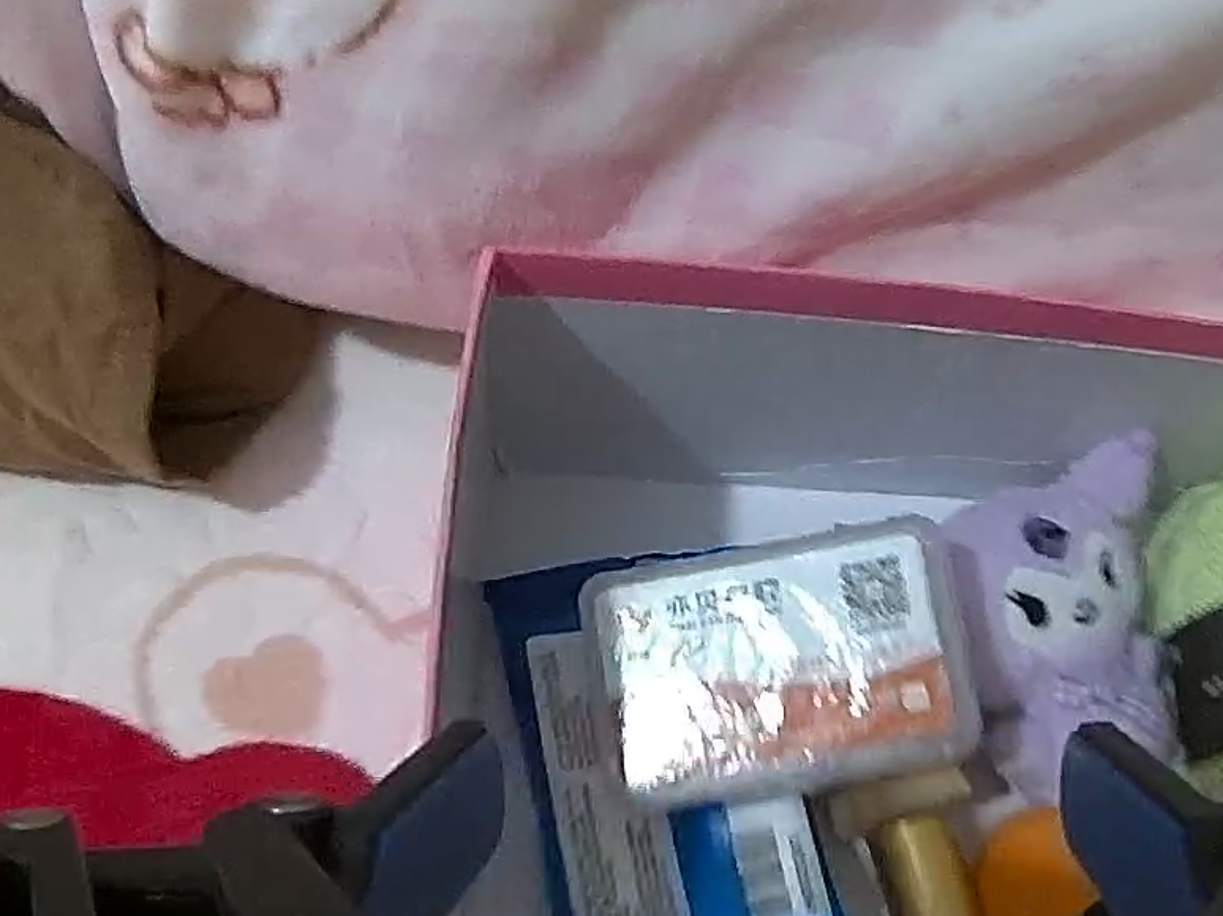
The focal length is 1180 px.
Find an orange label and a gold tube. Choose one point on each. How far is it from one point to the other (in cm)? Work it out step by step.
Orange label: at (784, 662), depth ≈ 27.3 cm
Gold tube: at (925, 885), depth ≈ 29.3 cm
Difference across the image ≈ 7.4 cm
Depth difference = 29.3 - 27.3 = 2.0 cm
Distance = √(difference across the image² + depth difference²) = √(7.4² + 2.0²) = 7.7 cm
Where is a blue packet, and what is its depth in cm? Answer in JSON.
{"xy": [664, 897], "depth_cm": 28.4}
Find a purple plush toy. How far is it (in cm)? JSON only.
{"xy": [1065, 624], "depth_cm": 31.4}
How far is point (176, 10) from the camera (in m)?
0.235
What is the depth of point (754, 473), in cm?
35.7
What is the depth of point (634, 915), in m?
0.279
